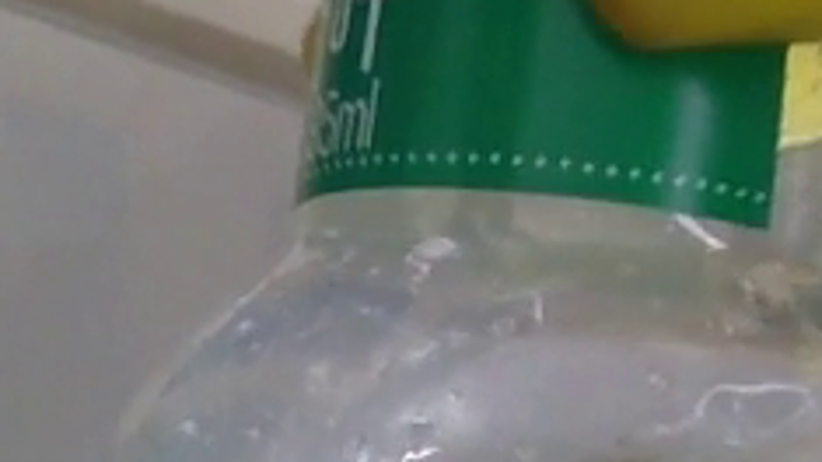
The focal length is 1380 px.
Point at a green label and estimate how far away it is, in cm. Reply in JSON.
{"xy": [466, 75], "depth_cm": 7.9}
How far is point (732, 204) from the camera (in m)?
0.078
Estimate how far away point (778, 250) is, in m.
0.080
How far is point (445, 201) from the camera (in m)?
0.079
